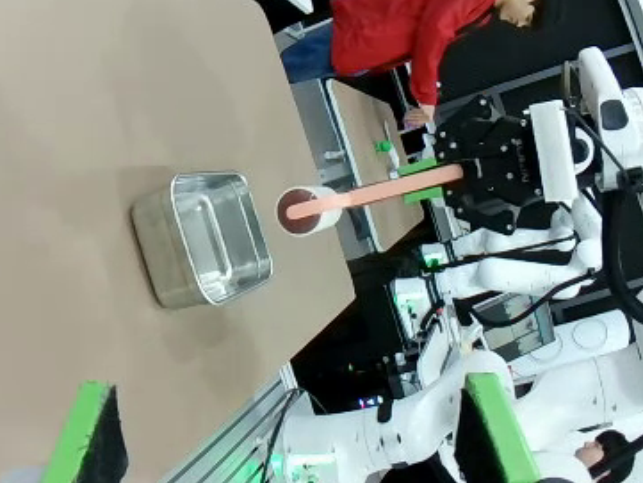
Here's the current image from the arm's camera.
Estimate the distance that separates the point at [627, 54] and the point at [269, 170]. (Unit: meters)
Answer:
roughly 3.851 meters
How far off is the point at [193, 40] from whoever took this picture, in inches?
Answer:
It's 32.9 inches away.
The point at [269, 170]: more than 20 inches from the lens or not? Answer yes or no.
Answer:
yes
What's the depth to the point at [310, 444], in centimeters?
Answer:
Approximately 103.8 centimeters.
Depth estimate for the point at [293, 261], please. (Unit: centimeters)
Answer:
95.0 centimeters.
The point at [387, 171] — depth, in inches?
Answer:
Maybe 98.4 inches.
